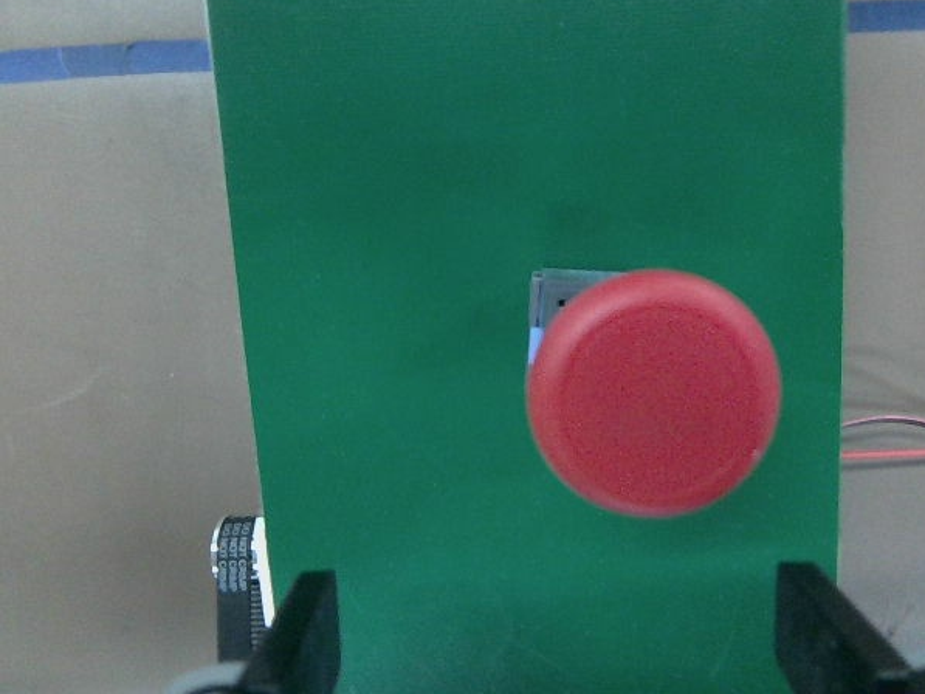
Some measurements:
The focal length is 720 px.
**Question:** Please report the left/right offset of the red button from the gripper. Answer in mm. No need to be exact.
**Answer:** Right by 19 mm.

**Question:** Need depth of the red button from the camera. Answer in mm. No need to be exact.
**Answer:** About 142 mm.

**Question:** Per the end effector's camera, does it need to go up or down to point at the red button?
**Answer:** Up.

